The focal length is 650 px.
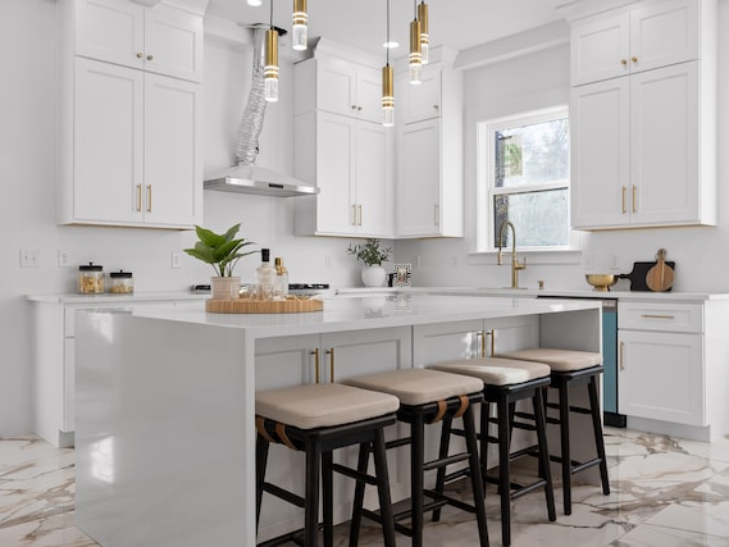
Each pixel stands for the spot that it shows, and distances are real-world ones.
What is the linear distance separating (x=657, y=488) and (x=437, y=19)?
3549mm

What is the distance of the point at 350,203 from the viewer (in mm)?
5553

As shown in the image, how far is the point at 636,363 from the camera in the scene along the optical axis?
13.2 ft

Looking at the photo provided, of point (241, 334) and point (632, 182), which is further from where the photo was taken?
point (632, 182)

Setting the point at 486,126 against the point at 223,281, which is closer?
the point at 223,281

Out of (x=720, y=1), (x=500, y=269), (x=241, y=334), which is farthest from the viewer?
(x=500, y=269)

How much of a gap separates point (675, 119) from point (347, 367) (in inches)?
116

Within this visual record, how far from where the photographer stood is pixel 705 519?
2638 millimetres

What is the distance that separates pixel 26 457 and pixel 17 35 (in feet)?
8.38

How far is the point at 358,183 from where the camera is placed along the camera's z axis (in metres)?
5.60

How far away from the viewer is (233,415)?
69.3 inches

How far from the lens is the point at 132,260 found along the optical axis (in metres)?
4.54

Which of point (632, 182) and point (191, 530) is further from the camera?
point (632, 182)

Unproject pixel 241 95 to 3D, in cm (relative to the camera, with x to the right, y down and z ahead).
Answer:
(-97, -141, 518)

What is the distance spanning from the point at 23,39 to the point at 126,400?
9.71 ft

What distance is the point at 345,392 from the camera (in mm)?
2068

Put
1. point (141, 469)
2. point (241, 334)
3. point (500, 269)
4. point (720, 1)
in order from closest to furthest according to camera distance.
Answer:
point (241, 334), point (141, 469), point (720, 1), point (500, 269)

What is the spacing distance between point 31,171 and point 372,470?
2.99 meters

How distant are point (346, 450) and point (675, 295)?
7.96 feet

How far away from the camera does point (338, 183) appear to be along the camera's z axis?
546 cm

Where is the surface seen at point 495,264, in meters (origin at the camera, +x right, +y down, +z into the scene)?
(1.11, -0.08, 5.54)

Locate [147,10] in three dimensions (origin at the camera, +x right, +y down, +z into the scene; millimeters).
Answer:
(-1409, -1710, 4279)

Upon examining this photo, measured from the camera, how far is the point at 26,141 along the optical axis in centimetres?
411
